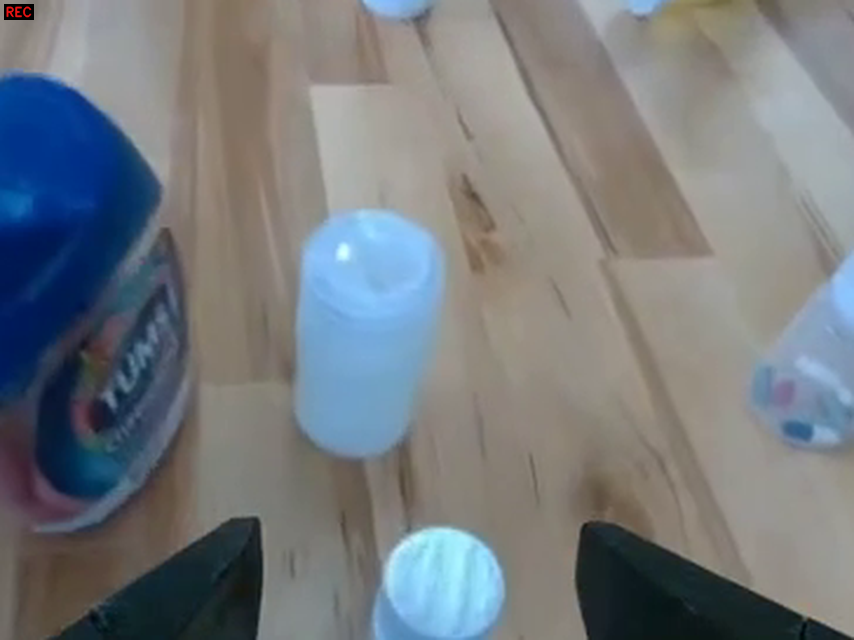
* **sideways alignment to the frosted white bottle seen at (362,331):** 1.1 centimeters to the left
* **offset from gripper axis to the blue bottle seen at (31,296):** 6.7 centimeters to the left, then 3.2 centimeters up
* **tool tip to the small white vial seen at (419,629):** 1.1 centimeters
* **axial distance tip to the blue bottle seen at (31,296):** 3.2 centimeters
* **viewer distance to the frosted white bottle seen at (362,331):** 16.6 centimeters
